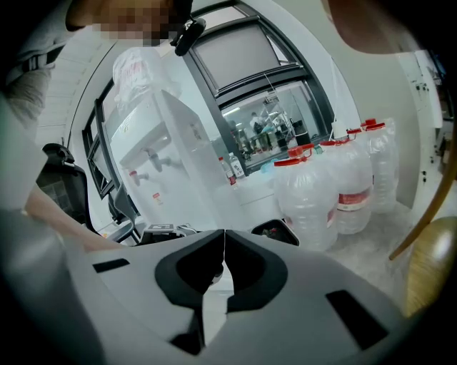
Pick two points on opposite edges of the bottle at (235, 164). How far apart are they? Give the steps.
Real size ≈ 19.7 cm
Edge pixels: (230, 152), (241, 178)
Size in the image = √((241 - 230)² + (178 - 152)²) = 28 px
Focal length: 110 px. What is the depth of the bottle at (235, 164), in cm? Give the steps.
Distance = focal length · real size / size in the image = 110 · 19.7 / 28 = 77.4 cm
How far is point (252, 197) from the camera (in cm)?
61.4
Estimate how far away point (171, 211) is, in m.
0.329
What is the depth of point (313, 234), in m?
0.360
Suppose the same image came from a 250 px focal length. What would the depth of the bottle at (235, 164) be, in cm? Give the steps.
Distance = focal length · real size / size in the image = 250 · 19.7 / 28 = 175.9 cm
